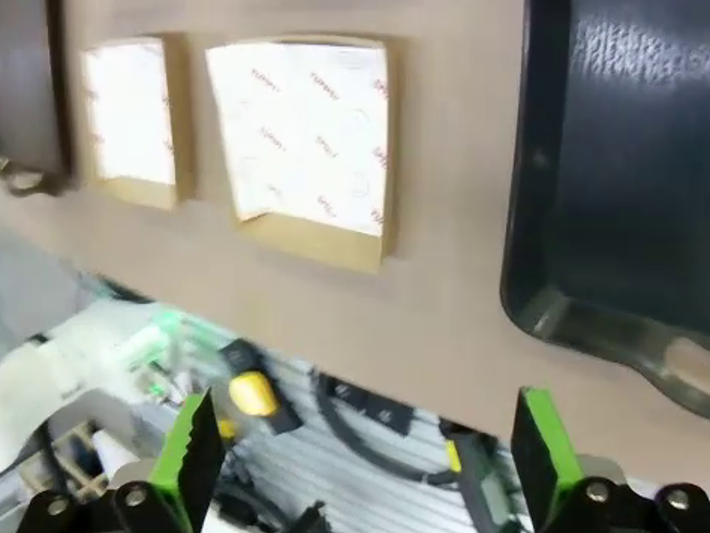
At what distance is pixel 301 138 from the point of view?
371 mm

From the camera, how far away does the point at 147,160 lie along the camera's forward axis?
0.468 meters

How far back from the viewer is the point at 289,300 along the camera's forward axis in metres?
0.443

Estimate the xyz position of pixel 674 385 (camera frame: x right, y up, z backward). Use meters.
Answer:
(0.178, -0.067, -0.263)

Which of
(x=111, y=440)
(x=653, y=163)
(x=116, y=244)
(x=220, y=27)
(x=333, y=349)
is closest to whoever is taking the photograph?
(x=653, y=163)

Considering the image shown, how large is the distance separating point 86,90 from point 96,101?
0.058m

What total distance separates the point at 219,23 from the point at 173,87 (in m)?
0.066

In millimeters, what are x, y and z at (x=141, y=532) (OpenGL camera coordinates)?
(-37, -46, -81)

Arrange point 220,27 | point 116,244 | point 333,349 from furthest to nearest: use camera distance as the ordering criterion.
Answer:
point 116,244
point 333,349
point 220,27

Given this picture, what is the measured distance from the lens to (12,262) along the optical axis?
9.955 feet

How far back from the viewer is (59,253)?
0.658 m

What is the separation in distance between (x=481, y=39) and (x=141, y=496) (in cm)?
27.8

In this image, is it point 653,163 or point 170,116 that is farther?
point 170,116

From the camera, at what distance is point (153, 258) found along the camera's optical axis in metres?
0.531

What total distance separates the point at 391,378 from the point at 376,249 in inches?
4.50

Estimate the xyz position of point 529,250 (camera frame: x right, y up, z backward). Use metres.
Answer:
(0.098, 0.009, -0.295)

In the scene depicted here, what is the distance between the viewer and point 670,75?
228mm

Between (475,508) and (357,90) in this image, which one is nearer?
(357,90)

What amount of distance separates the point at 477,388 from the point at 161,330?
0.590 metres

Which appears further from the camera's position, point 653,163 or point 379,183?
point 379,183

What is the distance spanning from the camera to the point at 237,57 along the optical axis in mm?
343

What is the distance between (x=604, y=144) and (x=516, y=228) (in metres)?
0.066

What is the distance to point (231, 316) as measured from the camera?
494mm
